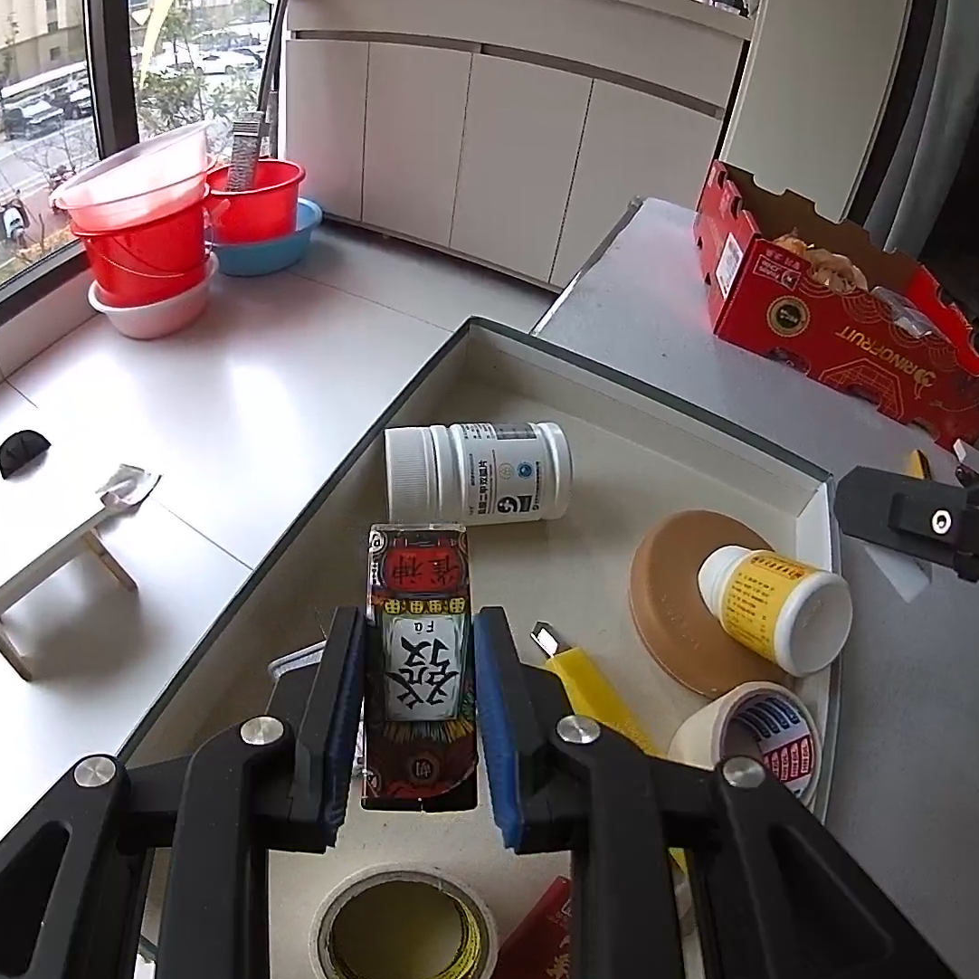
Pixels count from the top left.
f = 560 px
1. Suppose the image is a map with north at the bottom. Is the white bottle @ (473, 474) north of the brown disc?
no
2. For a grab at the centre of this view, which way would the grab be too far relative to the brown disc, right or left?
left
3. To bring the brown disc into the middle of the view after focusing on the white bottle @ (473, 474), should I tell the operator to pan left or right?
right
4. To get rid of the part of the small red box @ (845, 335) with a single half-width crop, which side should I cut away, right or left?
right
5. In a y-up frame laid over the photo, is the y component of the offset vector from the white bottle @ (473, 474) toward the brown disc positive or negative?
negative
